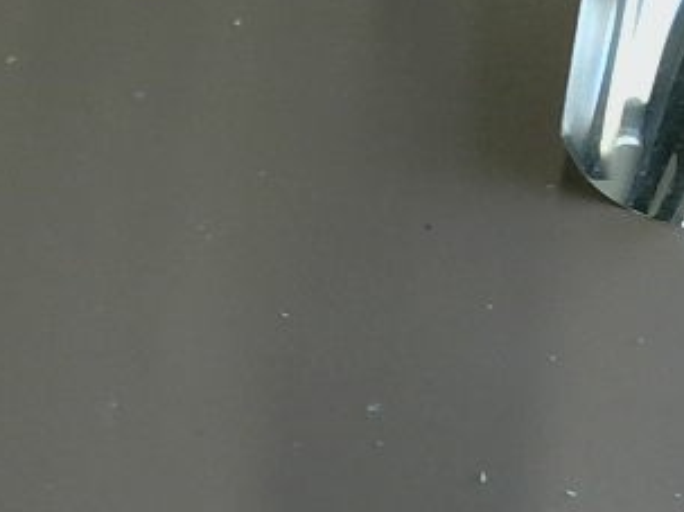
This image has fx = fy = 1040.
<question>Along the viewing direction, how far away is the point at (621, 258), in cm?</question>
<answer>Around 33.4 centimeters.</answer>
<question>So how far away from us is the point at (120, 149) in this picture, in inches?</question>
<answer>Approximately 14.9 inches.</answer>
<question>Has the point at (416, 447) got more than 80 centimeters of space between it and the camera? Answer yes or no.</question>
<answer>No.</answer>
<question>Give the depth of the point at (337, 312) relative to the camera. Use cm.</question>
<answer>Close to 35.8 centimeters.</answer>
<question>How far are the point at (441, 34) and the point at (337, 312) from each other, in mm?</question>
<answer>roughly 100 millimeters</answer>
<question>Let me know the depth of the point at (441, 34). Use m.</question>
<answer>I'd estimate 0.349 meters.</answer>
